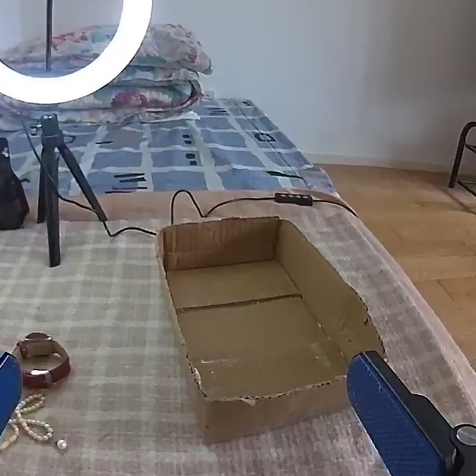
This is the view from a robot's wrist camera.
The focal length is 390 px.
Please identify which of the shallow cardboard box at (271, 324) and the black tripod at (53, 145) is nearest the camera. The shallow cardboard box.
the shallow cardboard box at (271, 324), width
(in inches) About 7.3 inches.
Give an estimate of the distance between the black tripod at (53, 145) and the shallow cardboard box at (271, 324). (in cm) About 36.4 centimetres.
